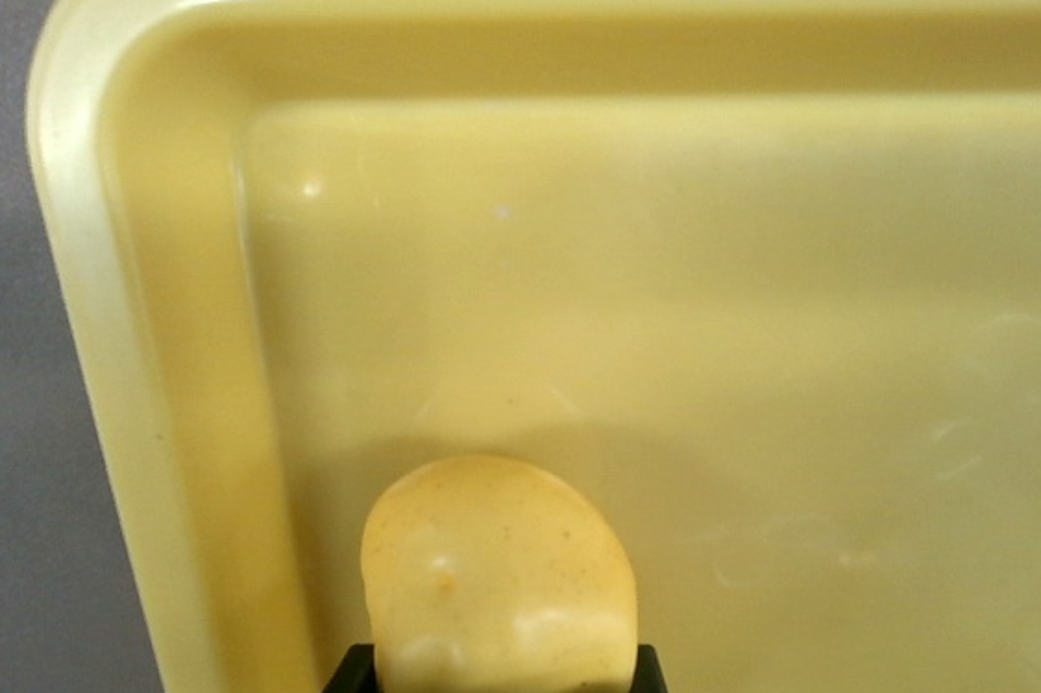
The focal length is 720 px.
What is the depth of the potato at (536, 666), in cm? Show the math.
Physical size ≈ 4.8 cm
Endpoints: (376, 666), (635, 666)
Size in pixels = 635 − 376 = 259 px
Depth = focal length × physical size ÷ size in pixels = 720 × 4.8 ÷ 259 = 13.3 cm
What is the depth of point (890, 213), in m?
0.155
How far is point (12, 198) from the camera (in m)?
0.150
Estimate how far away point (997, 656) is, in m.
0.192
